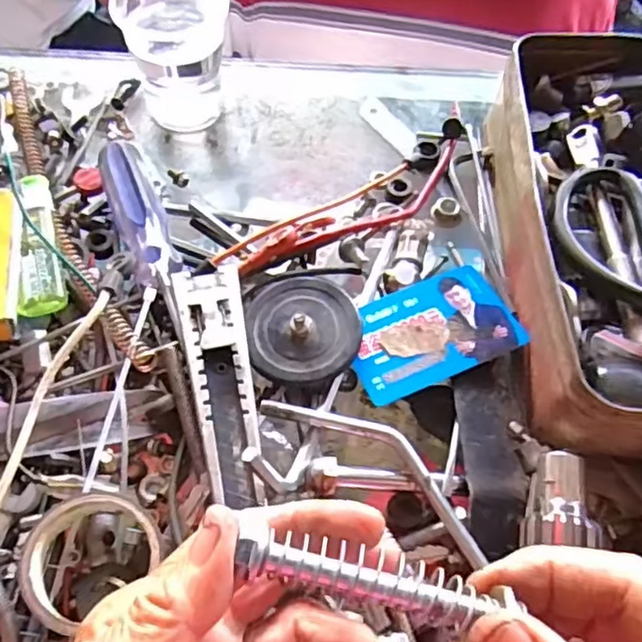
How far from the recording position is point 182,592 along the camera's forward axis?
158mm

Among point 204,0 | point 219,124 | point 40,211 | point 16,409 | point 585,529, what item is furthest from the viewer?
point 219,124

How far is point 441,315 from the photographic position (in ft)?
1.046

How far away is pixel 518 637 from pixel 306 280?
0.194m

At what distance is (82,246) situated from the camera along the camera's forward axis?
0.336 m

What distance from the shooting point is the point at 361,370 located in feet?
0.987

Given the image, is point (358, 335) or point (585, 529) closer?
point (585, 529)

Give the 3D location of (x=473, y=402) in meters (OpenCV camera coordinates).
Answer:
(0.072, 0.038, 0.297)

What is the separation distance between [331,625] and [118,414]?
0.142m

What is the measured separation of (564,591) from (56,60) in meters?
0.449

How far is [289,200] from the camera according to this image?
379 millimetres

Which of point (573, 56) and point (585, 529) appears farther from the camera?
point (573, 56)

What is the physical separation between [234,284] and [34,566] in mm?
152

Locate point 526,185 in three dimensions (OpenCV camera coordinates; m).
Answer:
(0.104, -0.068, 0.320)

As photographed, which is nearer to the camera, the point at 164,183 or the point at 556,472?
the point at 556,472

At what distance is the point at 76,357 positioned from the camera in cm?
30.7

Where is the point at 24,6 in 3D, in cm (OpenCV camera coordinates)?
(-64.1, -68.2, 132.8)

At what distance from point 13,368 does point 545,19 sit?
58.4cm

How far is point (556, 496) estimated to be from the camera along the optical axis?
0.845 ft

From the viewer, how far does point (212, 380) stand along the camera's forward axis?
0.285m

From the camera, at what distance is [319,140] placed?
1.335 ft

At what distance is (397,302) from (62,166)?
0.224m

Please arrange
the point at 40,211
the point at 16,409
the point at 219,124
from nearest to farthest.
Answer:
the point at 16,409 → the point at 40,211 → the point at 219,124
